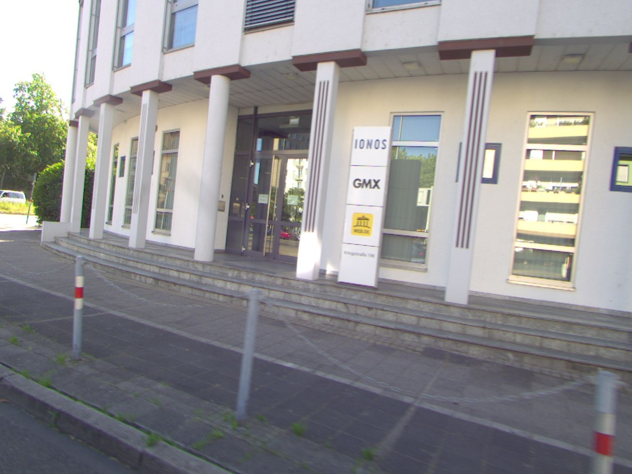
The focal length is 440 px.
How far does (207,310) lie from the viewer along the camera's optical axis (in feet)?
21.6

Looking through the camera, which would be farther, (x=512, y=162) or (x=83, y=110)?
(x=83, y=110)

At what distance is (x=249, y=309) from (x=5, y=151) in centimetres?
6356

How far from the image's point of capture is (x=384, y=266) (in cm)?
810

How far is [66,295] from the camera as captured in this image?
670 centimetres

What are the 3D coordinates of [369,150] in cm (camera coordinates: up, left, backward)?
(131, -83, -694)

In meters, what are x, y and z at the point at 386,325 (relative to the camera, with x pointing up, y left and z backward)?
(-1.19, -0.97, -6.12)

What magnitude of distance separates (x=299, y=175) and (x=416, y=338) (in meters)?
8.99

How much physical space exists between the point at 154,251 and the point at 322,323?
5.41 m

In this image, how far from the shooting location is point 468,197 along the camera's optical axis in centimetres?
632

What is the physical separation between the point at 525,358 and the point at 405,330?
1455 millimetres

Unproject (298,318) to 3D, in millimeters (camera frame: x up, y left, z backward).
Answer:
(-1161, 259, -6473)

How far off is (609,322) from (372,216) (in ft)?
11.7

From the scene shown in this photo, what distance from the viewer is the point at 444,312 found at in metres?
6.30

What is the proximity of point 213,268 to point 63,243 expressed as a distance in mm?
6485

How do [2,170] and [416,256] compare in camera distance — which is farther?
[2,170]

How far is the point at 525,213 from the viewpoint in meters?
7.50

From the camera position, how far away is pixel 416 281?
793 cm

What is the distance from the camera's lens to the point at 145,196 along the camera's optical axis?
389 inches

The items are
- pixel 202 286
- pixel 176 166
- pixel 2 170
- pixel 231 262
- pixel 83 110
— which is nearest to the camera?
pixel 202 286

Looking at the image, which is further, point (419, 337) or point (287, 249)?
point (287, 249)

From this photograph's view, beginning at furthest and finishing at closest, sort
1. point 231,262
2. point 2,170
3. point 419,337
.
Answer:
point 2,170 > point 231,262 > point 419,337

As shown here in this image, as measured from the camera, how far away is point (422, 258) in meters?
8.02
